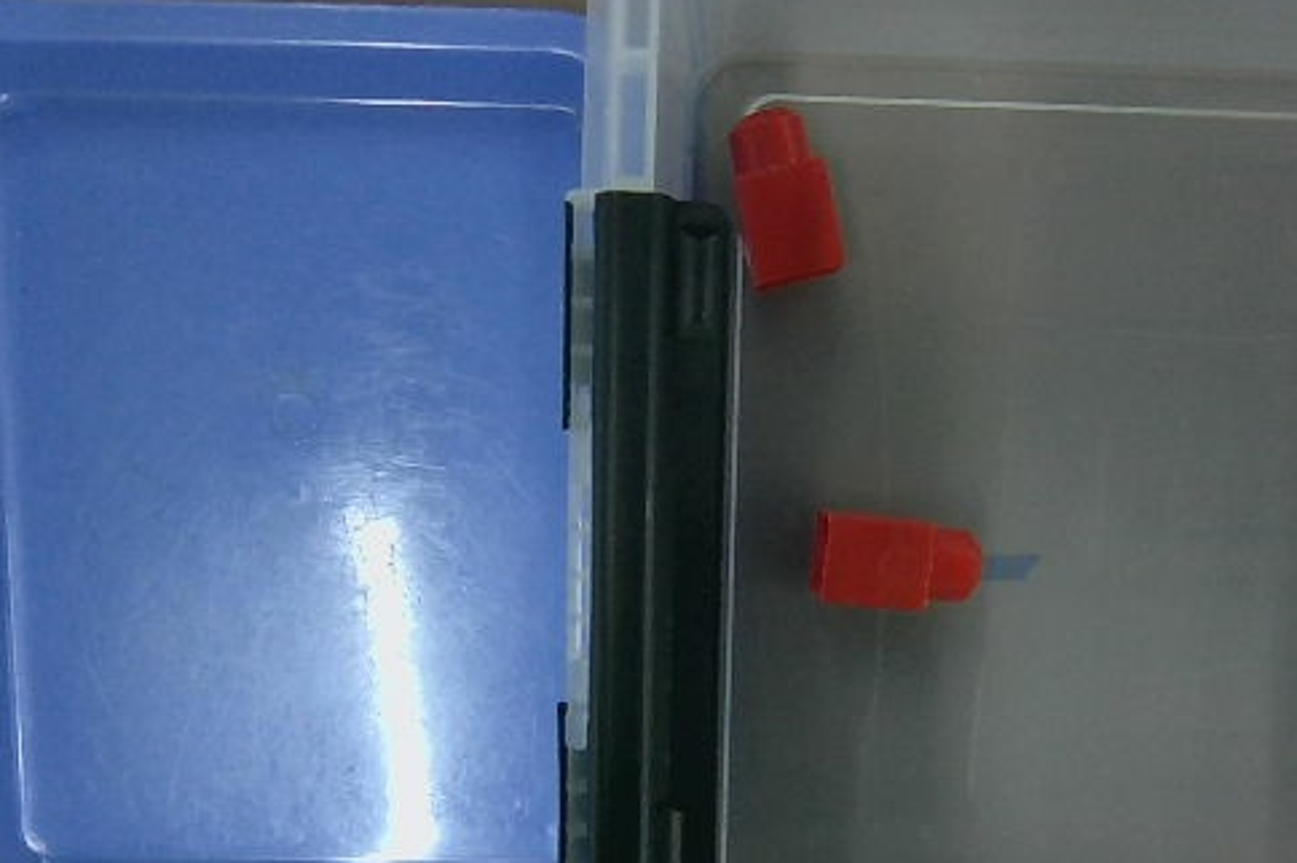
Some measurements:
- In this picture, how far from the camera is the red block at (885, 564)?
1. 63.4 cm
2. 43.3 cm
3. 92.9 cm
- 2. 43.3 cm
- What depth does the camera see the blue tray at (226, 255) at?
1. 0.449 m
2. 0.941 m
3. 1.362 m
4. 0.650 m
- 1. 0.449 m
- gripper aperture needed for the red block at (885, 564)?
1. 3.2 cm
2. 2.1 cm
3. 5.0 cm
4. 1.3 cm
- 1. 3.2 cm
